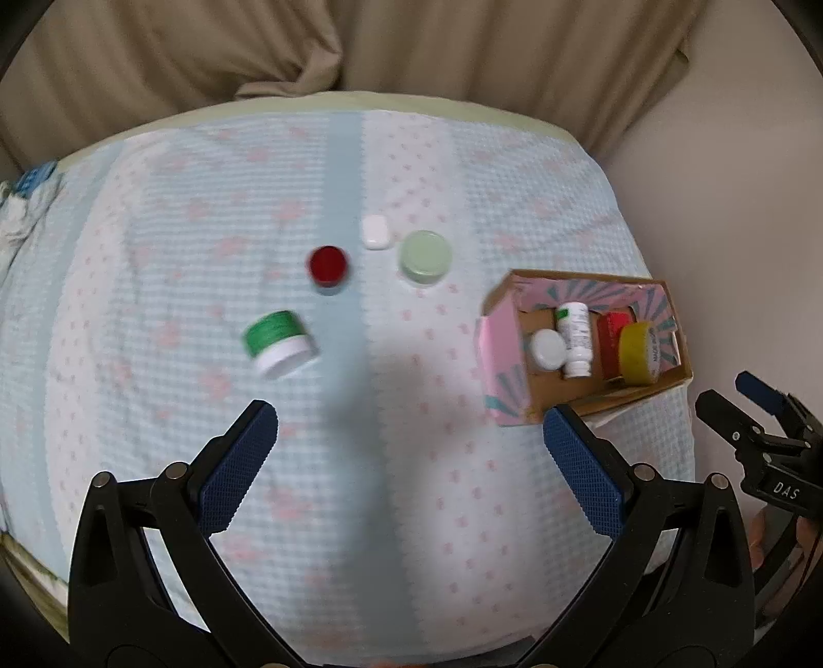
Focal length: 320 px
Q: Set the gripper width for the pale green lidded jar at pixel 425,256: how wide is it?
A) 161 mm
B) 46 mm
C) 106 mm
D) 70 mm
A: D)
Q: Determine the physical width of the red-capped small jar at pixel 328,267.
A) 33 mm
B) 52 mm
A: B)
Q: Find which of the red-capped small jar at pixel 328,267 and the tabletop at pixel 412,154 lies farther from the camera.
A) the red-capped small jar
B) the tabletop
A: B)
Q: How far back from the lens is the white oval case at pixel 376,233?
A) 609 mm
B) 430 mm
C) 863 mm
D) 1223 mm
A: B)
